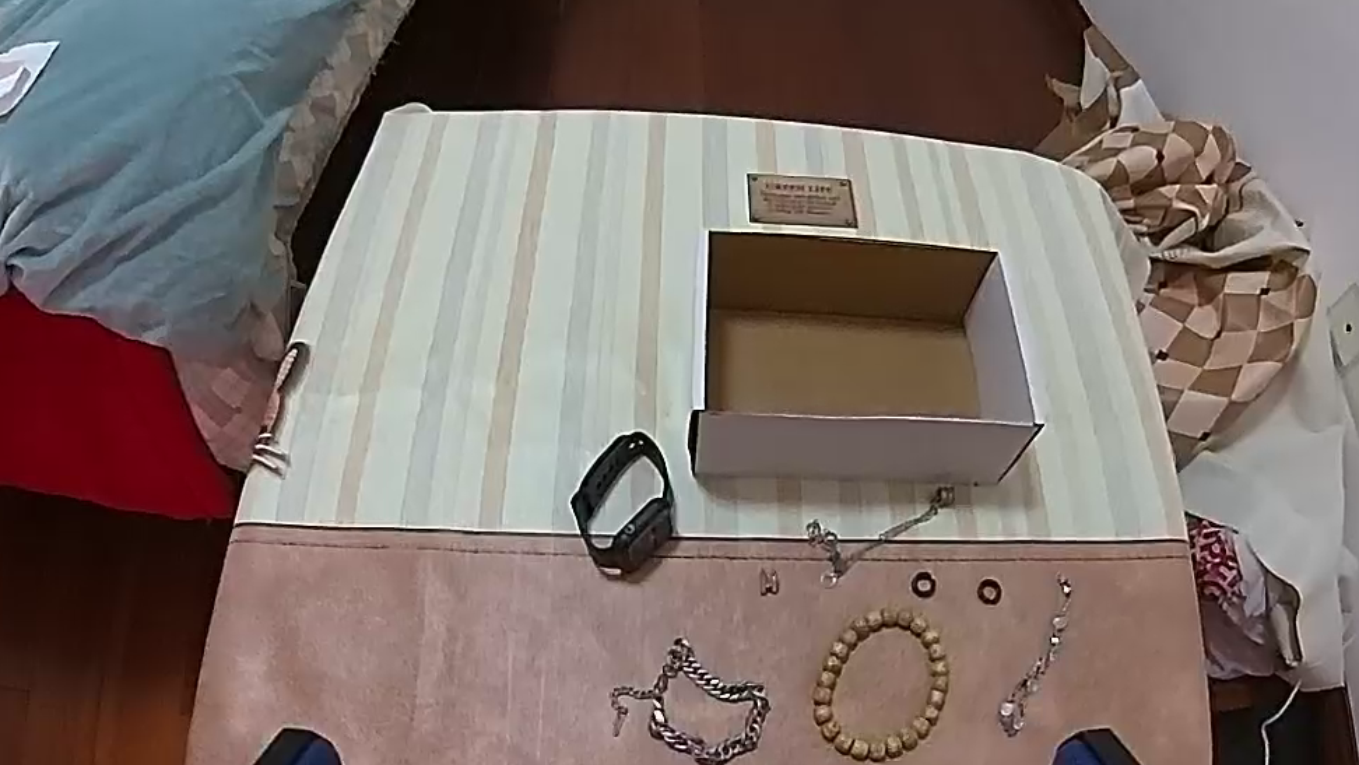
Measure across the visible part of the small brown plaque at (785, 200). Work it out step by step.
Actual size ≈ 7.6 cm
Endpoints: (748, 198), (855, 204)
Size in the image = √((855 - 748)² + (204 - 198)²) = 107 px
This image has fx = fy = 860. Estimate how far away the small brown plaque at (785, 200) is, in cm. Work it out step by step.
Distance from the camera = focal length · actual size / size in the image = 860 · 7.6 / 107 = 61.1 cm
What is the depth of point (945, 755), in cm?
41.5
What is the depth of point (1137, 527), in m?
0.477
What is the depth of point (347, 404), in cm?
49.5
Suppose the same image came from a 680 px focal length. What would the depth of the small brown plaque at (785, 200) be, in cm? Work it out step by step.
Distance from the camera = focal length · actual size / size in the image = 680 · 7.6 / 107 = 48.3 cm
